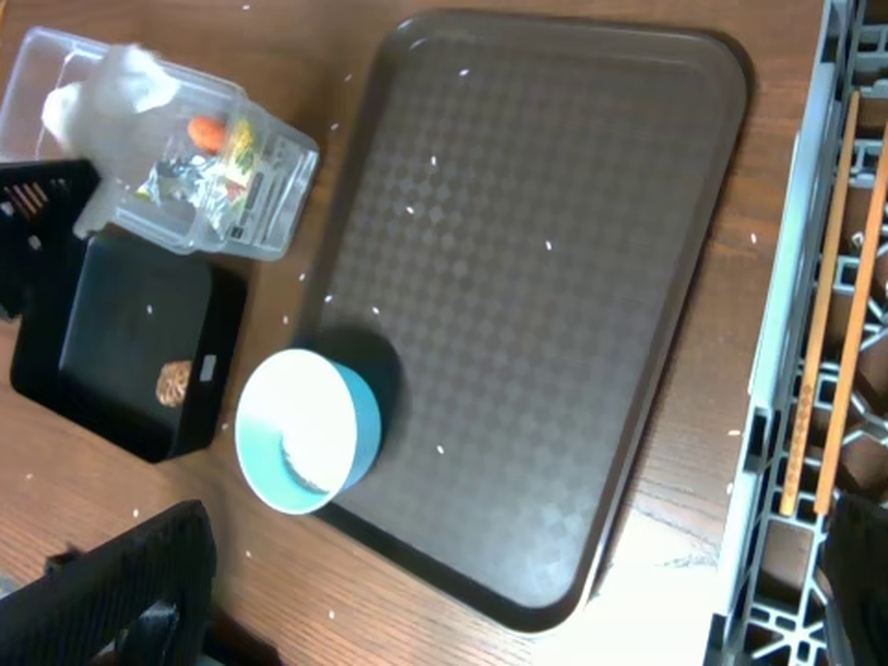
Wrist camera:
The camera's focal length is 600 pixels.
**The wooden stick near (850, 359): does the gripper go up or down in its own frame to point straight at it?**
down

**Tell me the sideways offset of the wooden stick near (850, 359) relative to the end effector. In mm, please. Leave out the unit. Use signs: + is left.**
-172

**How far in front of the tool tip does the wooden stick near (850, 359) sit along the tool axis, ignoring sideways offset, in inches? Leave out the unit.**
8.4

